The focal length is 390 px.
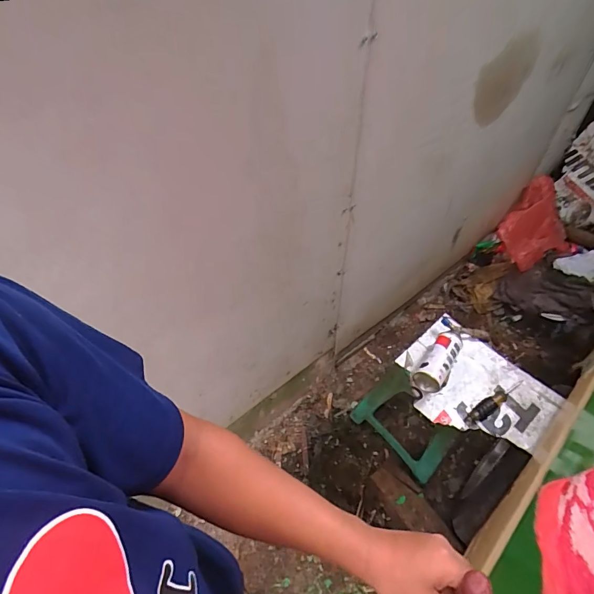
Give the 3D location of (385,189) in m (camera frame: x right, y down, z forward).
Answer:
(0.233, -0.282, 1.009)

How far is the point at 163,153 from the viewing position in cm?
38.5

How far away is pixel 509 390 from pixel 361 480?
23.62 inches

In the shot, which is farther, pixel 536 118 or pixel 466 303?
pixel 466 303

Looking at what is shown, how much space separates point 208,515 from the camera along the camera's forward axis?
38.4cm

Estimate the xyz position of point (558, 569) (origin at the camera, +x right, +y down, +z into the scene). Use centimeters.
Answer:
(21.8, 22.7, 32.2)

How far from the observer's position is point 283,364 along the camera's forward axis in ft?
3.69

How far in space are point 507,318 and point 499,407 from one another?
75.3cm

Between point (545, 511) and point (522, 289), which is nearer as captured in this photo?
point (545, 511)

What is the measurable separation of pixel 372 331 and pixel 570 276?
0.80 meters

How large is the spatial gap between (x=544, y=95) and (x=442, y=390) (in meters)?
1.01

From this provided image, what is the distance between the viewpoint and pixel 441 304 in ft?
5.31

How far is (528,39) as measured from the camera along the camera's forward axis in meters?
1.01

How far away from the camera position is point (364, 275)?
115.6cm

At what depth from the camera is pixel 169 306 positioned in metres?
0.72

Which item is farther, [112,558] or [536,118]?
[536,118]

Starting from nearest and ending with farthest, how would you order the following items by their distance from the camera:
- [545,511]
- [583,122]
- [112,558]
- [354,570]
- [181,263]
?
[112,558]
[545,511]
[354,570]
[181,263]
[583,122]

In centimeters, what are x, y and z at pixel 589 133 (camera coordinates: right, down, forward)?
(124.2, -69.4, 163.5)

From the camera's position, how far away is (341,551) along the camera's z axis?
1.267 ft

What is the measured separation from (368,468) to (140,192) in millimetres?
1177

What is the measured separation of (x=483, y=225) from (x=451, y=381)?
80.6 cm

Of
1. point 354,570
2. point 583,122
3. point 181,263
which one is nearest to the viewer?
point 354,570

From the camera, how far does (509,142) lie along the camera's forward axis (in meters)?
1.27
